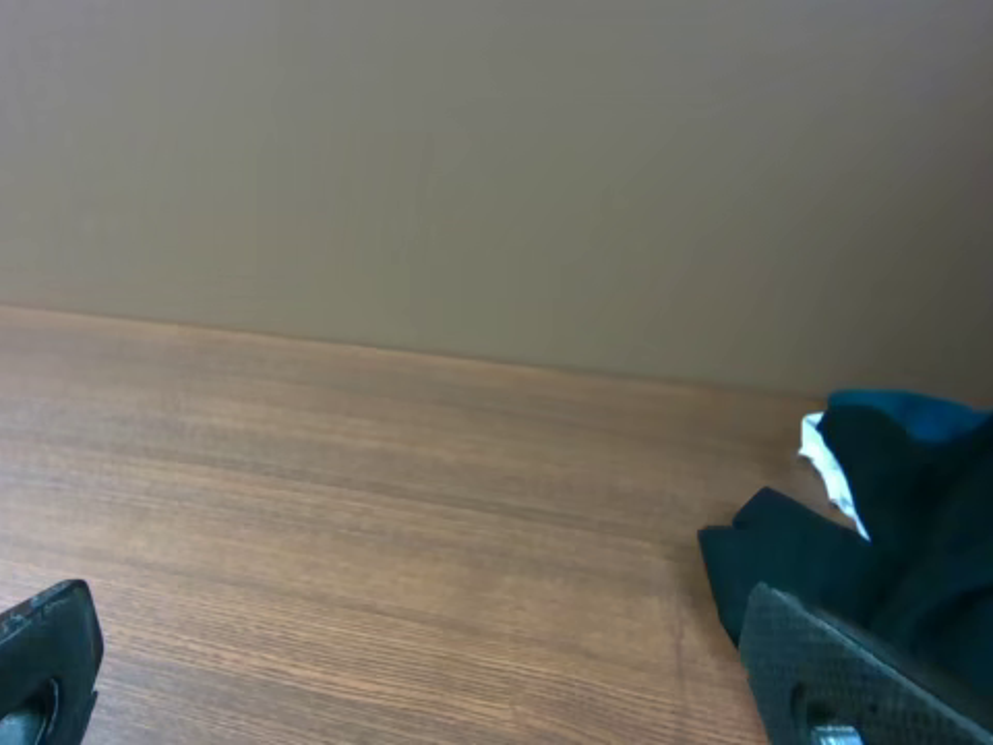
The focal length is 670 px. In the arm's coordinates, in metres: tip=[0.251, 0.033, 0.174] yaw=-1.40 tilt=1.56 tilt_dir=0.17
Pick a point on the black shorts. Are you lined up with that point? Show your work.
Black shorts: pixel (960, 520)
Spot straight below the gripper: below the picture
Offset right in the picture ≈ 0.289 m
Offset up in the picture ≈ 0.221 m
Picture right, in the arm's axes = (cos(yaw), sin(yaw)) = (cos(-1.40), sin(-1.40)) = (0.170, -0.985)
Picture up, in the arm's axes = (-sin(yaw), cos(yaw)) = (0.985, 0.170)
Move = offset right × picture right + offset up × picture up = 0.289 × (0.170, -0.985) + 0.221 × (0.985, 0.170) = (0.267, -0.247) m
Target = tip + move = (0.251, 0.033) + (0.267, -0.247) = (0.518, -0.214) m
Distance to move = √(0.267² + (-0.247)²) = 0.364 m
Lined up (within 0.02 m)? 0.364 ≥ 0.02, so no
